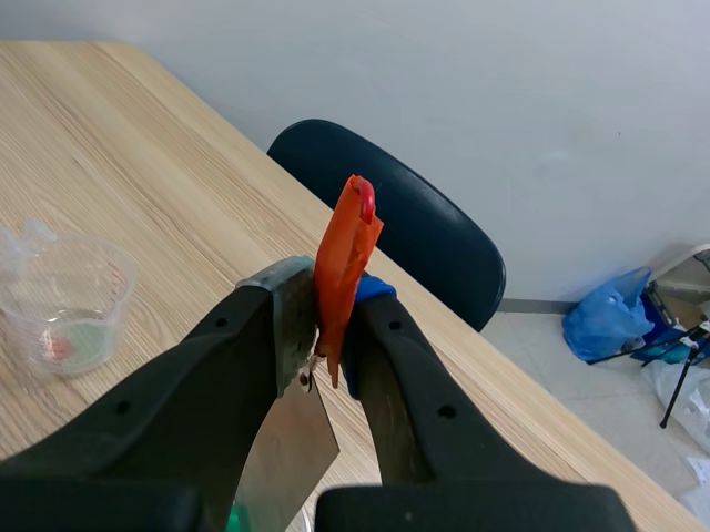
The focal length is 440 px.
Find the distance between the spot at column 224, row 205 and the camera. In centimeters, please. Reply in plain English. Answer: Looking through the camera, the spot at column 224, row 205 is about 57.8 centimeters away.
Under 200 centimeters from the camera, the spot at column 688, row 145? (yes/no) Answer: Yes
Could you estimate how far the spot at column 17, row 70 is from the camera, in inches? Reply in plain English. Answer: The spot at column 17, row 70 appears at a camera distance of 24.3 inches.
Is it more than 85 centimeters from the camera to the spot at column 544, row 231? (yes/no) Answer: Yes
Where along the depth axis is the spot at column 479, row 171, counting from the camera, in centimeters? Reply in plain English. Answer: The camera is separated from the spot at column 479, row 171 by 123.7 centimeters.
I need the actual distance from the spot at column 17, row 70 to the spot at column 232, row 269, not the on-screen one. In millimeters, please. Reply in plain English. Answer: Between the spot at column 17, row 70 and the spot at column 232, row 269, the distance is 462 millimeters.
